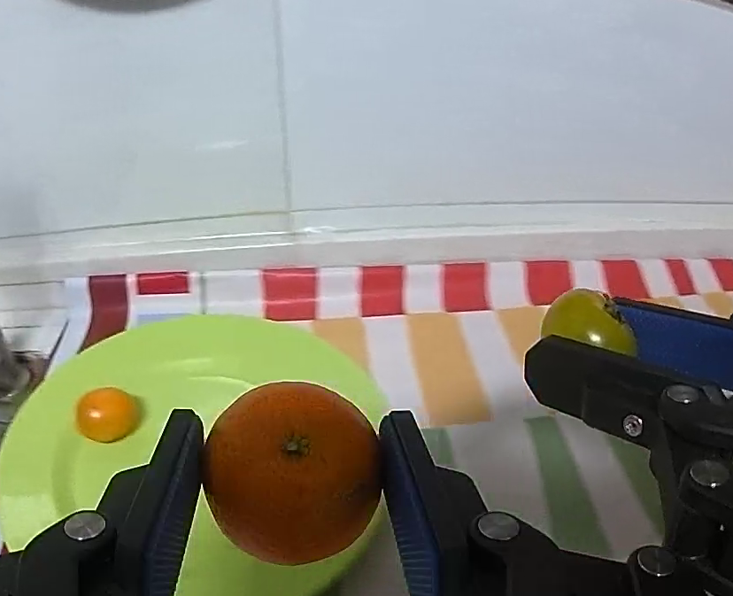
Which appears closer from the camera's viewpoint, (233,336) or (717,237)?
(233,336)

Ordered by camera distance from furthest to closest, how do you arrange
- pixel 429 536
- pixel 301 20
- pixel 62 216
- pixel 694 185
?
pixel 694 185 → pixel 62 216 → pixel 301 20 → pixel 429 536

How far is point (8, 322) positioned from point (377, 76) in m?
0.345

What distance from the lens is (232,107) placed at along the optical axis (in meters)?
0.344

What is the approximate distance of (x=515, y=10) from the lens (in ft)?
1.082

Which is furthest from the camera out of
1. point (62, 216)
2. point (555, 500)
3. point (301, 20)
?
point (62, 216)

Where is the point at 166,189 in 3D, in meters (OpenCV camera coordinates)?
(-0.144, -0.079, 0.370)

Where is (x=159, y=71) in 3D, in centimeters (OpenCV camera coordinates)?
(-13.4, -15.1, 31.9)

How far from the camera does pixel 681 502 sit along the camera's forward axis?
0.264ft

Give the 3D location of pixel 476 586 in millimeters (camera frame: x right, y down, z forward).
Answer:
(17, 42, 71)

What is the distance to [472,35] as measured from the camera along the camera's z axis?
1.108 ft

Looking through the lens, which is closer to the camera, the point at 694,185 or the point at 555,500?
the point at 555,500

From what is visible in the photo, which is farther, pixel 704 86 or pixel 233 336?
pixel 704 86

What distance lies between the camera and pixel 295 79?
1.113 feet

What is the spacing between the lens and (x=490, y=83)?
0.360 m

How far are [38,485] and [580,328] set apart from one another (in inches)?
10.49

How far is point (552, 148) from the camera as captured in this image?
39.7 centimetres

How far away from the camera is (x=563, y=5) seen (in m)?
0.331

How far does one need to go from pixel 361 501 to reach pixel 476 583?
0.036 meters

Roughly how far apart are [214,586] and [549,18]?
40.1 centimetres

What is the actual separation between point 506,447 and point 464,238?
175mm

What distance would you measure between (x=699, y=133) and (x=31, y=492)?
56.2cm

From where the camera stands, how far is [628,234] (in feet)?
1.425
